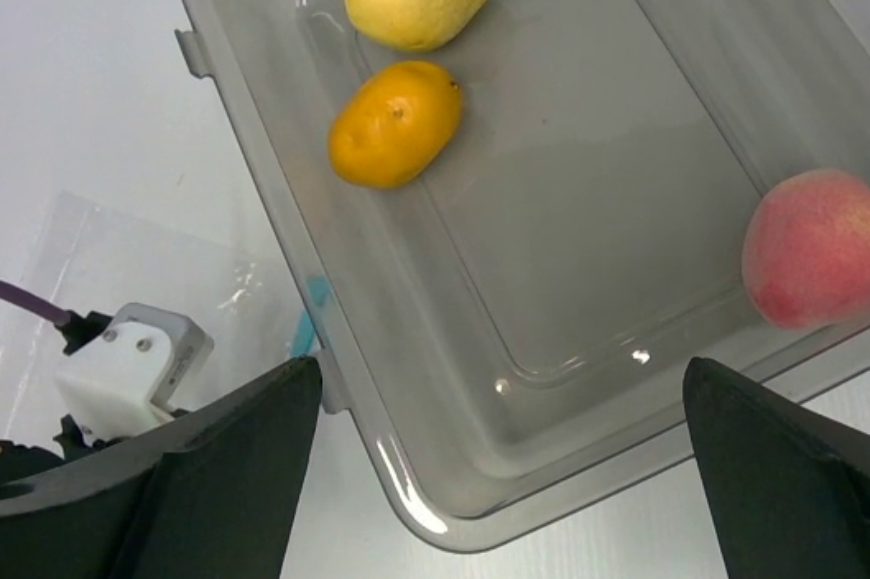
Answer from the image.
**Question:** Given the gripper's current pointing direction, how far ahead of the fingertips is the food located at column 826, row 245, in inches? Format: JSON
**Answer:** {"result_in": 4.6}

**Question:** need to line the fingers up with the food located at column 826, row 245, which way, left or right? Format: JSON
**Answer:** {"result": "right"}

